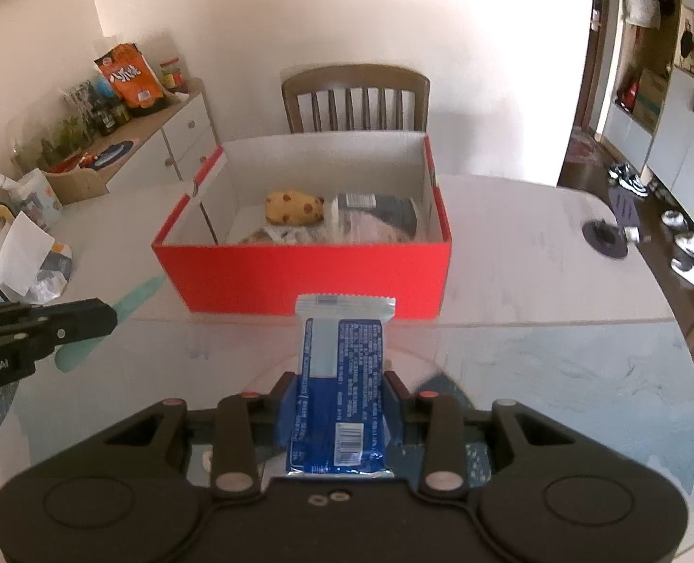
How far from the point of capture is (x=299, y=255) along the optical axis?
29.8 centimetres

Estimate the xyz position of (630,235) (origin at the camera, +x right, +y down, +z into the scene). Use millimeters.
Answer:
(388, -68, 370)

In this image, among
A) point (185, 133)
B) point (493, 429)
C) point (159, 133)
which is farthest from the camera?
point (185, 133)

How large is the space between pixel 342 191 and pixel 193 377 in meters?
0.314

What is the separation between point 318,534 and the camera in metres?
0.044

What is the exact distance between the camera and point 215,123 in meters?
1.138

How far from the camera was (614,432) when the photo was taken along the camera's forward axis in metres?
0.253

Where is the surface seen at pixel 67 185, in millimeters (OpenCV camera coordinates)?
(-626, -226, 595)

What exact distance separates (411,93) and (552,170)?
64.3 cm

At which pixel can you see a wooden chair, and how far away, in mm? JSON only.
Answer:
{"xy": [356, 77], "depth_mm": 974}

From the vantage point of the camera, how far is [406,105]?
1.021 metres

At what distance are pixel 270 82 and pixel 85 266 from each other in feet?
2.824

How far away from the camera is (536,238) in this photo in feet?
1.433

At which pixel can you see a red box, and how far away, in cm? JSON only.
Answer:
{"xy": [300, 276], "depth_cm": 32.0}

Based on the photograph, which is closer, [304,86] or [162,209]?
[162,209]

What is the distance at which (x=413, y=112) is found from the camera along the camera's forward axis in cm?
101.4

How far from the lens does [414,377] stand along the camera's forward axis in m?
0.321

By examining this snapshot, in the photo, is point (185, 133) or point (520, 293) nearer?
point (520, 293)

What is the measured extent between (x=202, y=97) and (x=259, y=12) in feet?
1.161
